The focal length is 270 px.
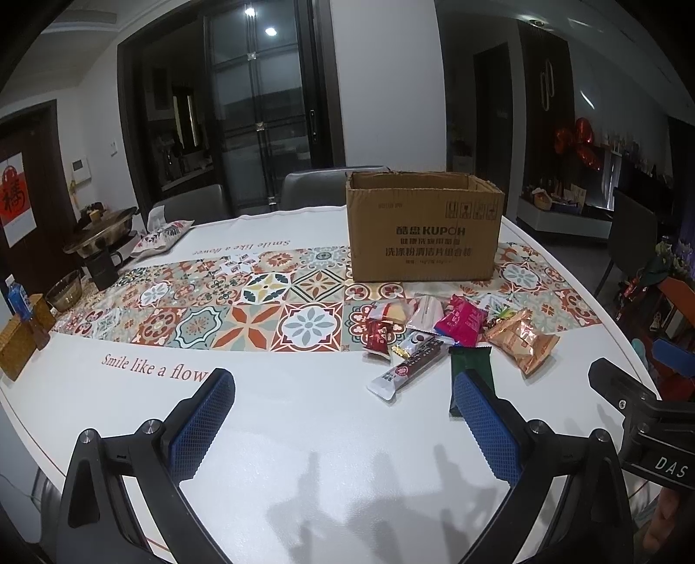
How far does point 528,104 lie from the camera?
1.506m

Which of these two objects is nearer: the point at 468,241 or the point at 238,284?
the point at 468,241

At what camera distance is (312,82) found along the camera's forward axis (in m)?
1.158

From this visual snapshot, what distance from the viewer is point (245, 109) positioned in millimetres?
1264

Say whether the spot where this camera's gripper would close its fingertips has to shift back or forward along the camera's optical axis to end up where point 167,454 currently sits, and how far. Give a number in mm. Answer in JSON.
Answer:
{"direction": "back", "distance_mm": 76}

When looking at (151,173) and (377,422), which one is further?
(151,173)

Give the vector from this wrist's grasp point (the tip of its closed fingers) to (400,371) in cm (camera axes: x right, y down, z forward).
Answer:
(5.6, 4.2, 12.6)

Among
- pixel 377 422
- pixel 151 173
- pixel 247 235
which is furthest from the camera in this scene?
pixel 151 173

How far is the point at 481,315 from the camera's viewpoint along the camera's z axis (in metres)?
0.300

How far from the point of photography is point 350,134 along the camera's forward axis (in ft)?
4.187

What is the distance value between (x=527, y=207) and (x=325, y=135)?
1893mm

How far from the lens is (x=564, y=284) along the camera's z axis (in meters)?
0.371

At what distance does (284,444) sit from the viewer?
21.8cm

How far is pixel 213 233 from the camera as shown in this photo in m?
0.716

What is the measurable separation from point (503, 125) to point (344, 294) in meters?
3.043

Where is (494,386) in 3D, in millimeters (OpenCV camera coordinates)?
(159, 97, 240)

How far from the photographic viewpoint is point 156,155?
2.040 metres

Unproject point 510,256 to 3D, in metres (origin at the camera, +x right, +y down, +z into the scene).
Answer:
(0.337, -0.080, 0.464)

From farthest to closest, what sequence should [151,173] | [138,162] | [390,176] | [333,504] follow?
[151,173] > [138,162] > [390,176] > [333,504]

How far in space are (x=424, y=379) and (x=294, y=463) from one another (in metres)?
0.156

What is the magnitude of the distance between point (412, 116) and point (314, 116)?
0.556 meters

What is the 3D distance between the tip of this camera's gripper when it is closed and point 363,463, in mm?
131

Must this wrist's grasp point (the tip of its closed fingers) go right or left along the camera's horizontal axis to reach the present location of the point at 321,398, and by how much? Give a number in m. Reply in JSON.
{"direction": "left", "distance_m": 0.023}

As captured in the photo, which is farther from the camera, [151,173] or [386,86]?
[151,173]

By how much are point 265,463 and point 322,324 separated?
19.5cm

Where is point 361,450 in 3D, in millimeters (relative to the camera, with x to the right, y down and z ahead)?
(15, 139, 209)

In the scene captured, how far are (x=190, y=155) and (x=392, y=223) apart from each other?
139.64 inches
